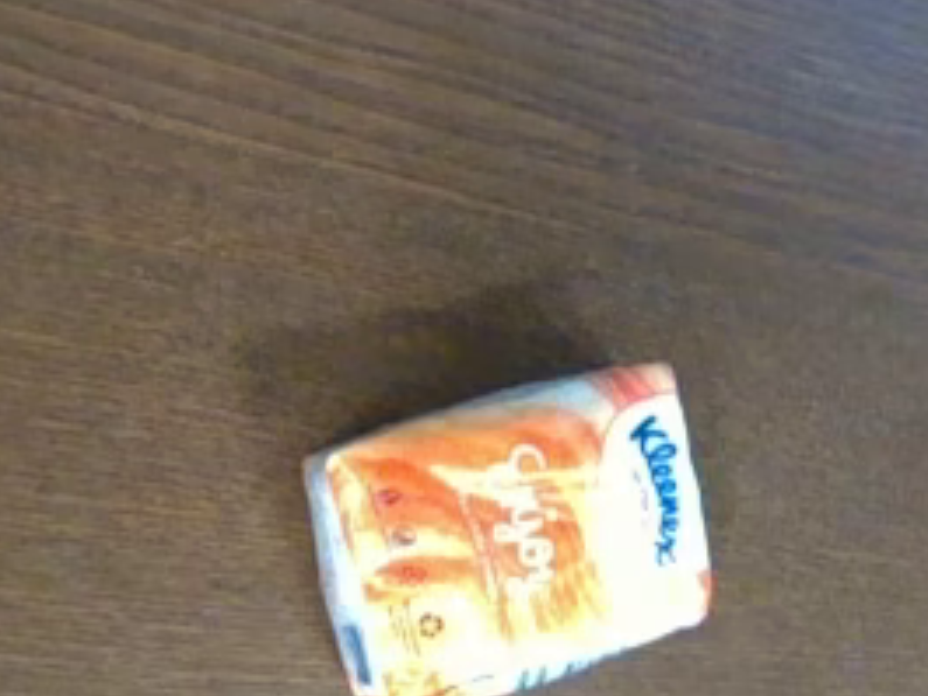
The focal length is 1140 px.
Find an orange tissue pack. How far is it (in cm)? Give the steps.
Position in the image: (509, 519)
Opposite edges: (322, 589), (700, 494)
Size in the image = √((700 - 322)² + (589 - 494)²) = 390 px
Real size ≈ 7.7 cm
Depth = focal length · real size / size in the image = 1140 · 7.7 / 390 = 22.5 cm
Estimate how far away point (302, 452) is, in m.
0.233
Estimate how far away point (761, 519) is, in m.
0.261
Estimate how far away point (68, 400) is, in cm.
22.0
